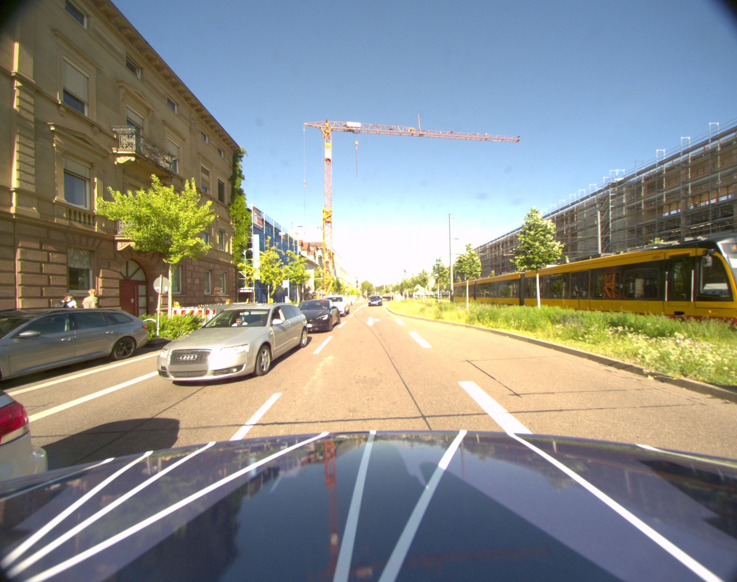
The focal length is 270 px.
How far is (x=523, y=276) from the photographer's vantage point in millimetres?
20787

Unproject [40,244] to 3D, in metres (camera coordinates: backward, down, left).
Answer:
(-10.01, -1.68, 11.95)

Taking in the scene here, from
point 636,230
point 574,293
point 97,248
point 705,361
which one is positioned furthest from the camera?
point 636,230

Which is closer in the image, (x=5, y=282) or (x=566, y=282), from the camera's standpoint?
(x=5, y=282)

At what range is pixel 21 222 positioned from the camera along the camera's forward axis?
939cm

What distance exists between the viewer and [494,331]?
10113 millimetres

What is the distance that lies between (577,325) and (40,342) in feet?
42.7

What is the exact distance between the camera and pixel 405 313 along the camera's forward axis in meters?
19.7

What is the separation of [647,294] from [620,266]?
177 centimetres

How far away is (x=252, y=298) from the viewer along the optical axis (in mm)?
27385

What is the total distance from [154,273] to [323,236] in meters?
23.9

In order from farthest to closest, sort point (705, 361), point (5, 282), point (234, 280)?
1. point (234, 280)
2. point (5, 282)
3. point (705, 361)

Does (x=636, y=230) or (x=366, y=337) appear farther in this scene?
(x=636, y=230)

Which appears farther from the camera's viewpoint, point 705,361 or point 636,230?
point 636,230

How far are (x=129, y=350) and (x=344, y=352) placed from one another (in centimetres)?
610

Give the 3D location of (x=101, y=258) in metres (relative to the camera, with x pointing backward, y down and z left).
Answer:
(-12.13, -1.43, 11.88)

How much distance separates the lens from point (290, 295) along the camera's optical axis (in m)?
34.5

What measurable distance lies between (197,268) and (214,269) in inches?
89.6

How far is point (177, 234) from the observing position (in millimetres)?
10325

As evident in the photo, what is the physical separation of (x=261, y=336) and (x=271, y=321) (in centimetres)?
140

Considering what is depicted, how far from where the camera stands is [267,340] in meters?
5.64

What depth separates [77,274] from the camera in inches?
471

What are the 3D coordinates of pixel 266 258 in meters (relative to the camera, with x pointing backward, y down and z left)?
(-21.92, -2.56, 8.26)
